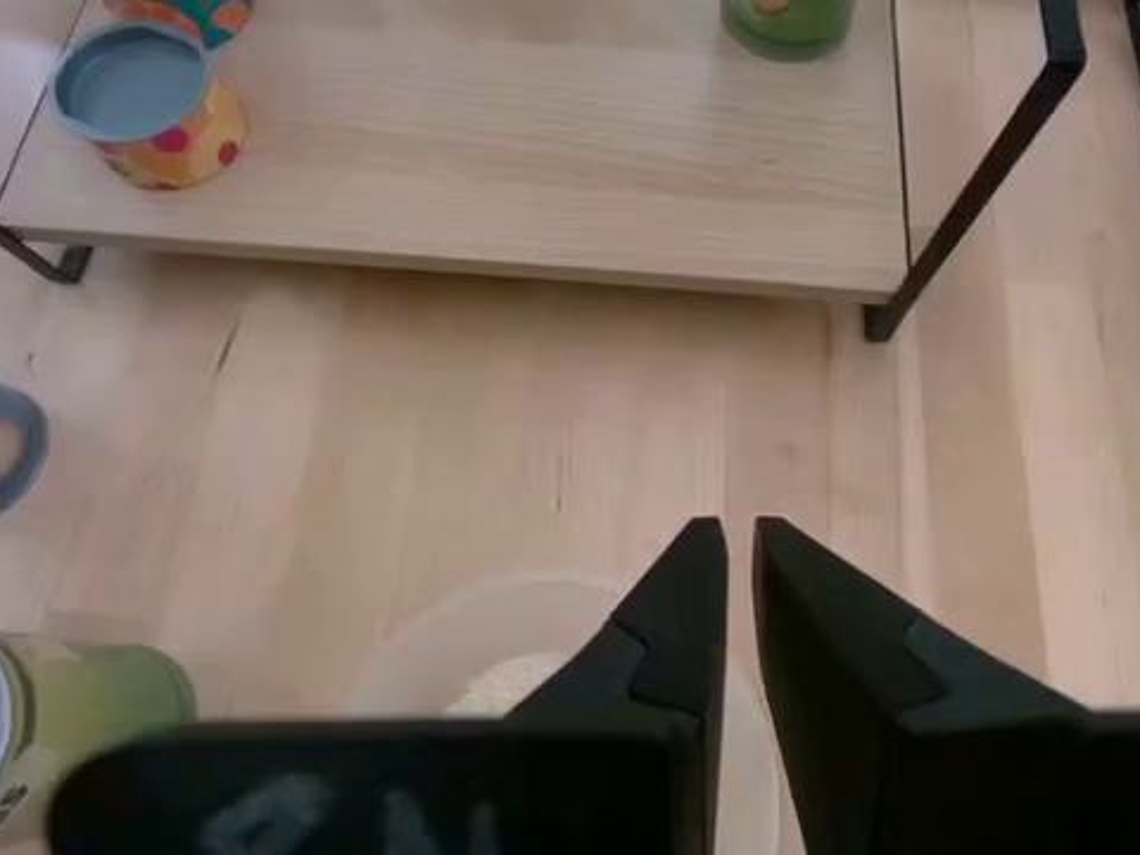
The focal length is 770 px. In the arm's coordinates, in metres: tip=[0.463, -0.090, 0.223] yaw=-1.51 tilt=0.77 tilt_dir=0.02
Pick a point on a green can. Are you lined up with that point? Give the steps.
Green can: pixel (27, 699)
Spot straight below the gripper: (682, 688)
Gap right in the picture ~ -0.197 m
Gap up in the picture ~ -0.012 m
Picture right, in the arm's axes = (cos(yaw), sin(yaw)) = (cos(-1.51), sin(-1.51)) = (0.061, -0.998)
Picture up, in the arm's axes = (-sin(yaw), cos(yaw)) = (0.998, 0.061)
Move = gap right * picture right + gap up * picture up = -0.197 * (0.061, -0.998) + (-0.012) * (0.998, 0.061) = (-0.024, 0.196) m
New position = tip + move = (0.463, -0.090) + (-0.024, 0.196) = (0.439, 0.106) m
Length of the move = sqrt((-0.024)**2 + 0.196**2) = 0.197 m
Lined up (within 0.02 m)? 0.197 >= 0.02, so no
